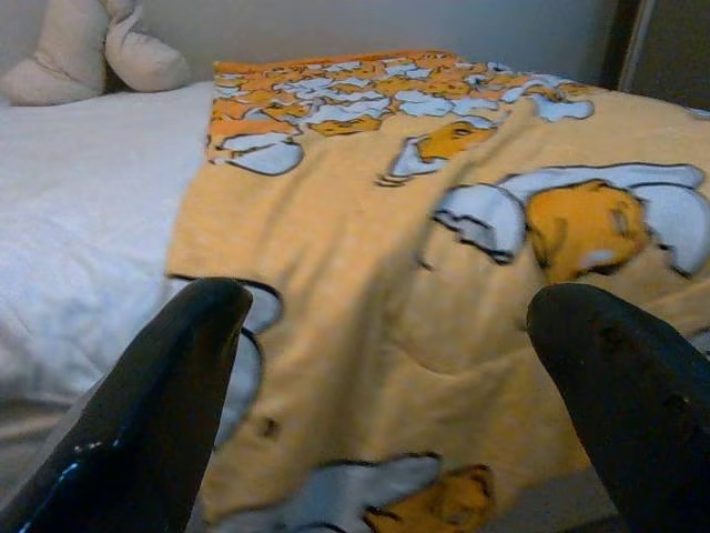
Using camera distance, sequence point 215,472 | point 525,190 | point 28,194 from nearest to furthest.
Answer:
point 215,472
point 525,190
point 28,194

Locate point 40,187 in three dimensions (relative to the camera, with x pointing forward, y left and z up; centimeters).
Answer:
(63.8, 44.2, 10.8)

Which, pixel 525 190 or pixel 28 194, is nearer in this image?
pixel 525 190

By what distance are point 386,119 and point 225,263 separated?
0.465 metres

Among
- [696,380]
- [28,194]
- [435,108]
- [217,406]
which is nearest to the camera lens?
[696,380]

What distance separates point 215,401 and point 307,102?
3.085ft

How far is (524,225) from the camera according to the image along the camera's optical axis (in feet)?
1.549

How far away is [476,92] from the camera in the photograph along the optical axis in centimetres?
91.4

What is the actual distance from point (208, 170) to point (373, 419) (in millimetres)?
393

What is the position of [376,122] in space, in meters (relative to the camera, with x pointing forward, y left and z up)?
(0.769, -0.040, 0.240)

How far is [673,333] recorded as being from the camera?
7.2 centimetres

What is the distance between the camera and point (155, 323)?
0.078 m

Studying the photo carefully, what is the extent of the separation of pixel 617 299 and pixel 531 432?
438mm

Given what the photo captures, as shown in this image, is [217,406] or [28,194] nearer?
[217,406]

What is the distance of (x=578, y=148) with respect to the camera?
59.0 centimetres

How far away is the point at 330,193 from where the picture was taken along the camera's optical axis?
1.695 feet

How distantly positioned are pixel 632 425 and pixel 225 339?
0.240ft

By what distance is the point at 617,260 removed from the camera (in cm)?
45.8

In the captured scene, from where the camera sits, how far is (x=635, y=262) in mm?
457

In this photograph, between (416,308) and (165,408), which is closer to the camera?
(165,408)

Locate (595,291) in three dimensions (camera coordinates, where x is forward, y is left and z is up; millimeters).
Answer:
(87, -47, -5)

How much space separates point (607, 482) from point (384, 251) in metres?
0.355

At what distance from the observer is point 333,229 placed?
0.459 m
